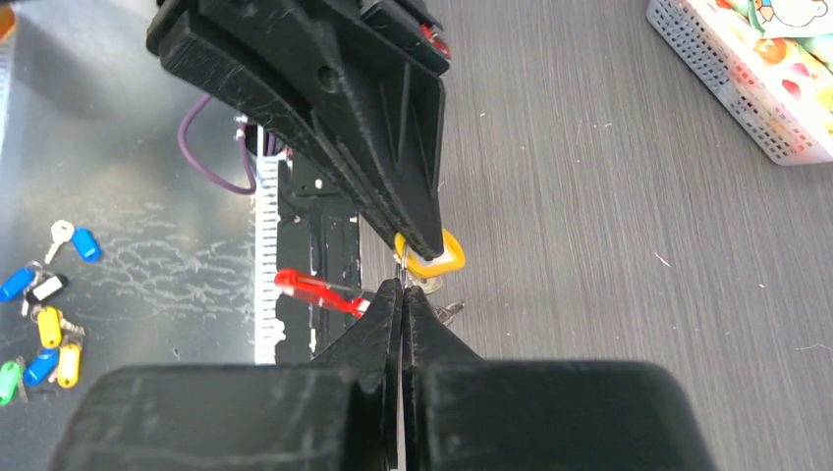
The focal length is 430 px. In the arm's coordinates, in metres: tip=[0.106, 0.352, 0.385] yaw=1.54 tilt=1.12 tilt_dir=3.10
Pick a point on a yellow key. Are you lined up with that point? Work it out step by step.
Yellow key: pixel (449, 262)
Where the gripper would land, going straight down: (402, 331)
Offset right in the image ≈ 0.020 m
Offset up in the image ≈ 0.017 m
Image right, in the arm's axes = (cos(yaw), sin(yaw)) = (cos(1.54), sin(1.54)) = (0.031, 1.000)
Image up, in the arm's axes = (-sin(yaw), cos(yaw)) = (-1.000, 0.031)
Move = offset right × image right + offset up × image up = 0.020 × (0.031, 1.000) + 0.017 × (-1.000, 0.031) = (-0.016, 0.021) m
Target = tip + move = (0.106, 0.352) + (-0.016, 0.021) = (0.090, 0.373) m
Distance to move = √((-0.016)² + 0.021²) = 0.026 m
Lined up (within 0.02 m)? 0.026 ≥ 0.02, so no
